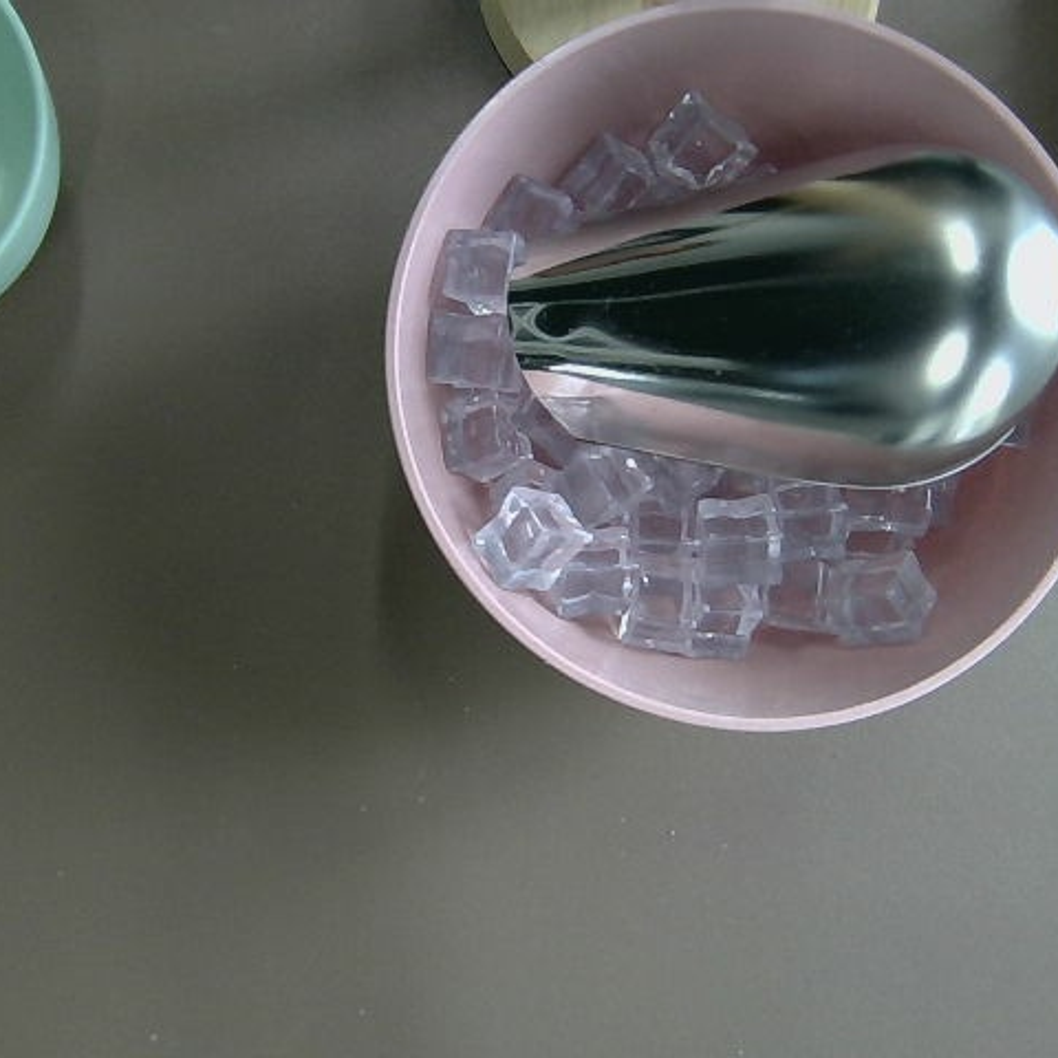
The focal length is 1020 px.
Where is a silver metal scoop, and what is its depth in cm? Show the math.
Pixel: (851, 320)
Edge pixels: (830, 165), (912, 481)
Span in pixels = √((912 − 830)² + (481 − 165)²) = 326 px
True span ≈ 8.7 cm
Distance from the camera = focal length × true span ÷ span in pixels = 1020 × 8.7 ÷ 326 = 27.2 cm
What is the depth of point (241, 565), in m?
0.35
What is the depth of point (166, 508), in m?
0.35
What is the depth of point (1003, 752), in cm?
36.1
